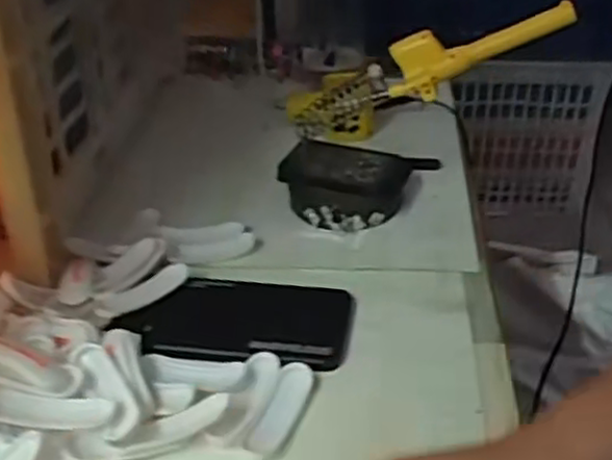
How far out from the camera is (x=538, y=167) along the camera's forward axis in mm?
1630

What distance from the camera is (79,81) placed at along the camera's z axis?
604 mm

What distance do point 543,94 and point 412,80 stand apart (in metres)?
0.990

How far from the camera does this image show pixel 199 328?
19.94 inches

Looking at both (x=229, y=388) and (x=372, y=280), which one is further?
(x=372, y=280)

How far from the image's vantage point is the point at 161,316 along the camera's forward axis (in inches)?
20.35

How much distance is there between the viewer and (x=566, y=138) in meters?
1.589

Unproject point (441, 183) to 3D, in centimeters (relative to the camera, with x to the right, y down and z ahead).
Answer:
(12.4, -4.2, 66.5)

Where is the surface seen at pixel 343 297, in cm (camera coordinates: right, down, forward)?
(2.8, 4.8, 53.3)

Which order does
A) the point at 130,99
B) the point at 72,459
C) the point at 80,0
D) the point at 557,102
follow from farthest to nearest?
the point at 557,102, the point at 130,99, the point at 80,0, the point at 72,459

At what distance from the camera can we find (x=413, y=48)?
555 mm

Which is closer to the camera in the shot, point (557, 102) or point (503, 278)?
point (503, 278)

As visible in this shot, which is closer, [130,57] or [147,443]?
[147,443]

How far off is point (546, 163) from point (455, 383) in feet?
4.140

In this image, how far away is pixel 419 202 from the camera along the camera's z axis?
2.094ft

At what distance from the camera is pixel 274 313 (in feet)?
1.692

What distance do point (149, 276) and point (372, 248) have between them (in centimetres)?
16.9

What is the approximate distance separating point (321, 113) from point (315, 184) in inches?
2.30

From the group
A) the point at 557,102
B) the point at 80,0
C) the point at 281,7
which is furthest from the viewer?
the point at 557,102

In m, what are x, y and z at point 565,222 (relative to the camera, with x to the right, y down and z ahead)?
(0.610, -0.018, 1.701)

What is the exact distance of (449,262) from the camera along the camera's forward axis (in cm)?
56.5

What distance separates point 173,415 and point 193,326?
0.246 feet

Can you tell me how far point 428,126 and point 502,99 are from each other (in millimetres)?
813
